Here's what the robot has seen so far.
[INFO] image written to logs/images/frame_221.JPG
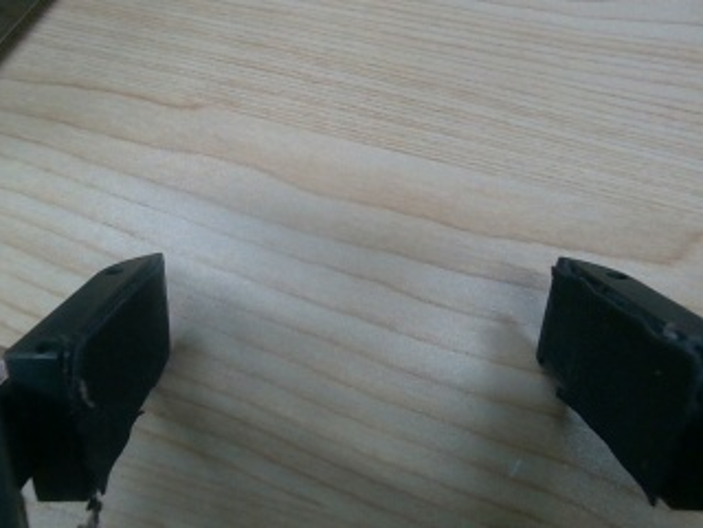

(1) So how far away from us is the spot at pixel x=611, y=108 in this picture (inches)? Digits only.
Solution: 5.6
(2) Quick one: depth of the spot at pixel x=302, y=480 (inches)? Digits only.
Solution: 3.6
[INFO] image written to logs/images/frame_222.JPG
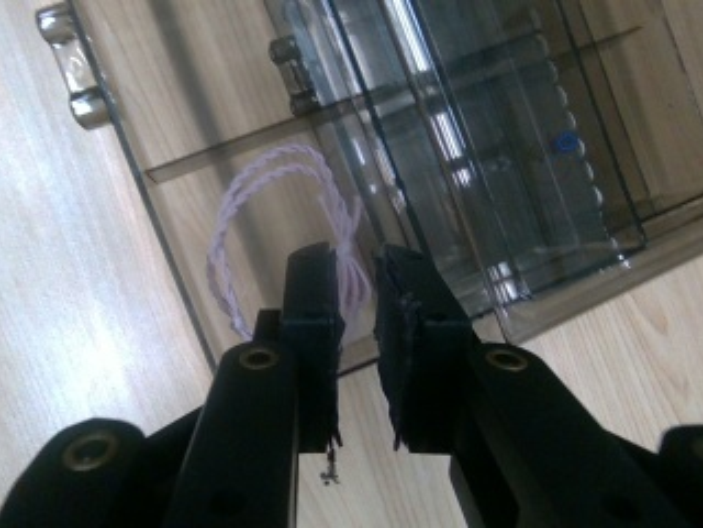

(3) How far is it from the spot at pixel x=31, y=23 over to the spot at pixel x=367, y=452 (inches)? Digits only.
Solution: 9.9
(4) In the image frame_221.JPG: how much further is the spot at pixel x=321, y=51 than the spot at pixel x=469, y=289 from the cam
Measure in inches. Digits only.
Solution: 1.3
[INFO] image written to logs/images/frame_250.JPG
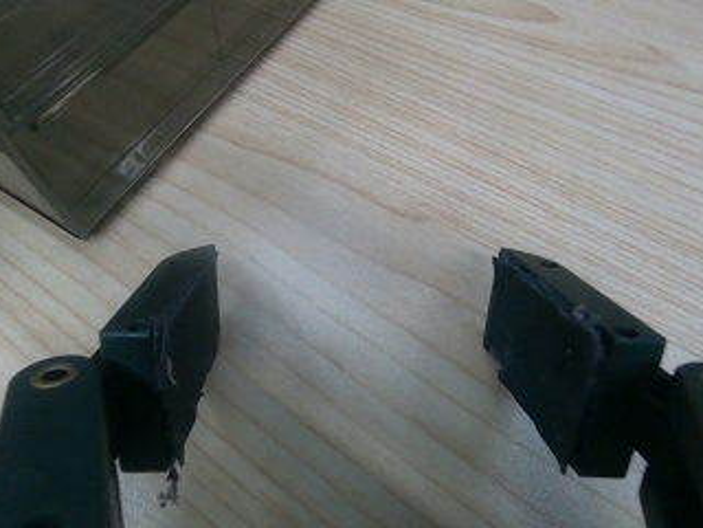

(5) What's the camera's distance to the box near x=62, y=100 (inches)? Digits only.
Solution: 3.4
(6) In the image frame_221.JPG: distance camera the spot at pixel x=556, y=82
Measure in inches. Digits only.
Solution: 5.7
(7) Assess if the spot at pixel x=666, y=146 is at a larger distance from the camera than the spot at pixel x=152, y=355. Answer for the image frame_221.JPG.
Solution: yes
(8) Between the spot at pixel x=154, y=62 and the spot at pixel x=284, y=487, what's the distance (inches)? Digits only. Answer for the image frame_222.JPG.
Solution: 8.4
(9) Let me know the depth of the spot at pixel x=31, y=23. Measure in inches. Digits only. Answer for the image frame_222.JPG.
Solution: 7.8
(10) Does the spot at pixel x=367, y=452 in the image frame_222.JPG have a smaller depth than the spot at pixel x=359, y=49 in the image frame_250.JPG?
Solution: no
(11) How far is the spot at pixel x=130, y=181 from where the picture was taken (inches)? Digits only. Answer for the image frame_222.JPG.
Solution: 8.2
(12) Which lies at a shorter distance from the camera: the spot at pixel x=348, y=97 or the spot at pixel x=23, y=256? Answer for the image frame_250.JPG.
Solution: spot at pixel x=23, y=256
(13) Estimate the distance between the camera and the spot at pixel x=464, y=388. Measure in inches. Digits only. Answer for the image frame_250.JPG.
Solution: 4.1
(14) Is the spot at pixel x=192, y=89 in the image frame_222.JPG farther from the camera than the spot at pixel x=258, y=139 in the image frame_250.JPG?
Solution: yes
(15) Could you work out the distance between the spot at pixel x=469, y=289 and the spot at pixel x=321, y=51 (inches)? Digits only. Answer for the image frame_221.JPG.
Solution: 3.4
